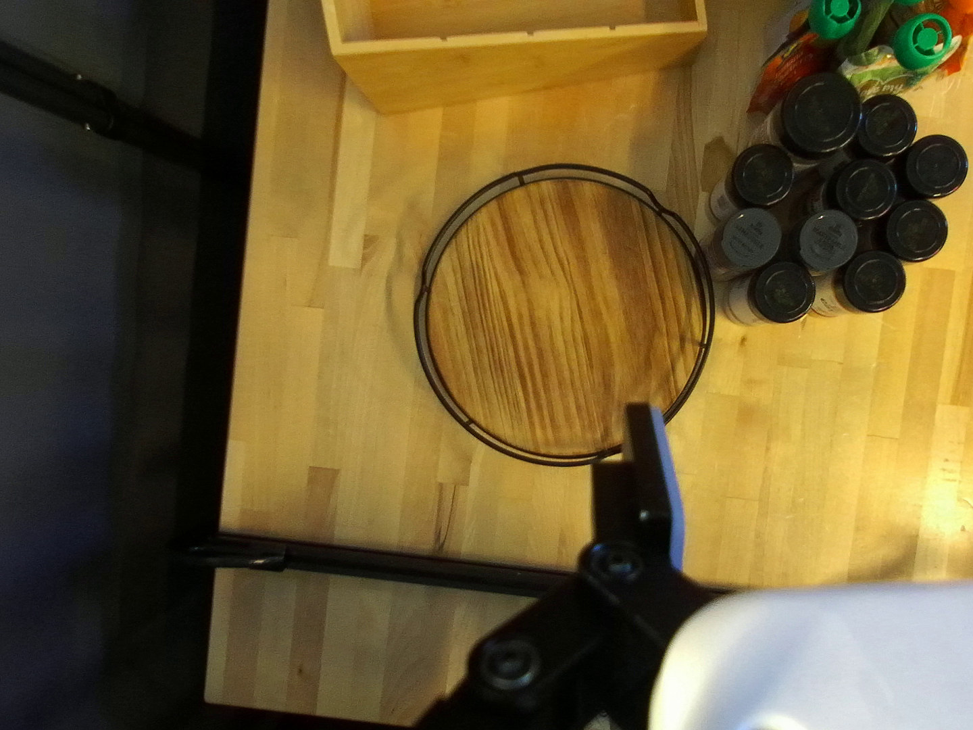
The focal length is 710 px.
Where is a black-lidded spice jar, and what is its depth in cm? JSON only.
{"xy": [767, 295], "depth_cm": 50.0}
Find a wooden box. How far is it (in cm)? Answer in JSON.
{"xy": [426, 51], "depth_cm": 48.9}
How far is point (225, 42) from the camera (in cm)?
78.7
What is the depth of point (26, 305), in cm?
57.5
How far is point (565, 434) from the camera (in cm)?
59.2
